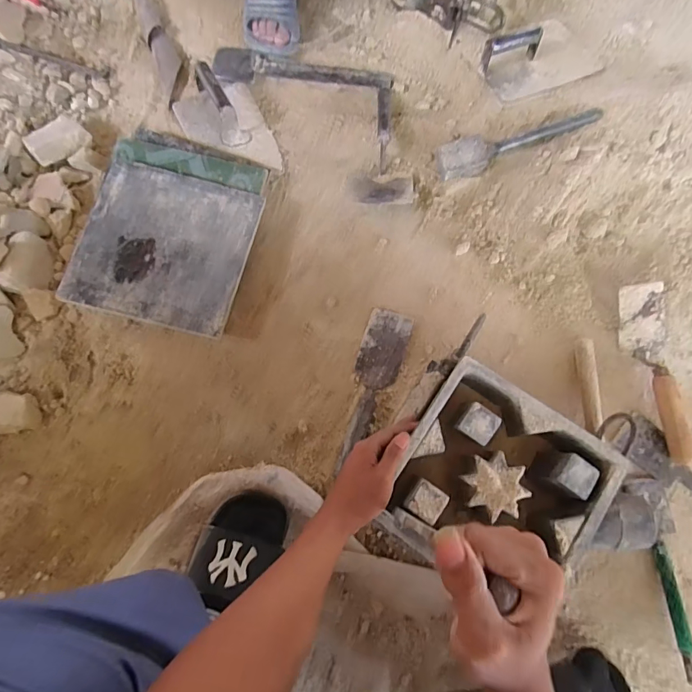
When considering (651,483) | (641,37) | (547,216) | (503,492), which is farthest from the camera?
(641,37)

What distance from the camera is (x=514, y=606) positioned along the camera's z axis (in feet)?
0.81

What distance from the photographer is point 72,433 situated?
0.65 m

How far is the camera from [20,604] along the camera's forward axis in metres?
0.33

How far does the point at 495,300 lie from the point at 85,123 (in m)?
0.80

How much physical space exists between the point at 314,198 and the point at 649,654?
2.750 feet

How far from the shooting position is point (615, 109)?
0.70 m

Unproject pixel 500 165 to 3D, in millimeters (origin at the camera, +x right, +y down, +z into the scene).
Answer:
(267, -311, 742)

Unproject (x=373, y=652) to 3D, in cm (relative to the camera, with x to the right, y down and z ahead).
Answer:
(3.7, 40.7, 57.1)

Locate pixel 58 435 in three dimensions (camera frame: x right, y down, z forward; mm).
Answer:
(-434, 135, 651)

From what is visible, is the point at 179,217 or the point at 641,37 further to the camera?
the point at 641,37

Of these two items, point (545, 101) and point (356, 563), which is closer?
point (356, 563)

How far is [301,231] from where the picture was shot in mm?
752

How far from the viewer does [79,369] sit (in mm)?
673

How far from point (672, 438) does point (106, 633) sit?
718 mm

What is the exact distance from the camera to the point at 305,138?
800 millimetres

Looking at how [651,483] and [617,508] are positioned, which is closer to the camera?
[617,508]

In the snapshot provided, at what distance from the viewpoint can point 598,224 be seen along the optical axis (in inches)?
28.42

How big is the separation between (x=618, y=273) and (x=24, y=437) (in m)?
0.98

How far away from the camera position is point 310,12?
872 mm

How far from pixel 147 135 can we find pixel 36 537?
2.145 feet

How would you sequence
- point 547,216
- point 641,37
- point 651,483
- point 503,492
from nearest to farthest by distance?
point 503,492, point 651,483, point 547,216, point 641,37

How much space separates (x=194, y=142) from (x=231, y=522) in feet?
2.11
